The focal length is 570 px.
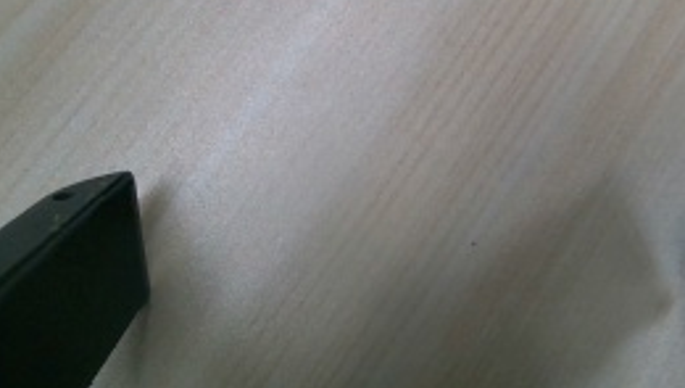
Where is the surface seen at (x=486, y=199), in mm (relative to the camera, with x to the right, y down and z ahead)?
(26, 1, 102)

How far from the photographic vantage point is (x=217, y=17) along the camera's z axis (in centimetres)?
10.4

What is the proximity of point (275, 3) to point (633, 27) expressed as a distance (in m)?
0.069

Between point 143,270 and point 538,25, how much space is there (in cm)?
8.3

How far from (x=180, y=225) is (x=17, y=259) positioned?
0.038 meters

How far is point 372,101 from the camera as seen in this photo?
103mm

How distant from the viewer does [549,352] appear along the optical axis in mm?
99

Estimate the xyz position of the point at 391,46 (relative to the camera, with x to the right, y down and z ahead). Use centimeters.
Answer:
(0.9, -2.7, 10.4)

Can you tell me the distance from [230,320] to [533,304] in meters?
0.052

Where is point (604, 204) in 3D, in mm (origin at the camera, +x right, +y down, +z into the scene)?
(48, 2, 102)

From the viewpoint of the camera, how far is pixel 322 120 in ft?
0.336

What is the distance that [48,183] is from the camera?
10.0cm

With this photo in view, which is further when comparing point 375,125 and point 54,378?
point 375,125

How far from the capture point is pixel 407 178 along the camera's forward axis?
10.2 cm

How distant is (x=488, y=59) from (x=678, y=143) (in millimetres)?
39

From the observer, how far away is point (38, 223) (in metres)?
0.070

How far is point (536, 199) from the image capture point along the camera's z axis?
0.335 ft

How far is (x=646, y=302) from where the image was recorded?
0.330 feet

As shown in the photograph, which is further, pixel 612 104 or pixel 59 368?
pixel 612 104

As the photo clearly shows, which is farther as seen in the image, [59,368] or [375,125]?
[375,125]
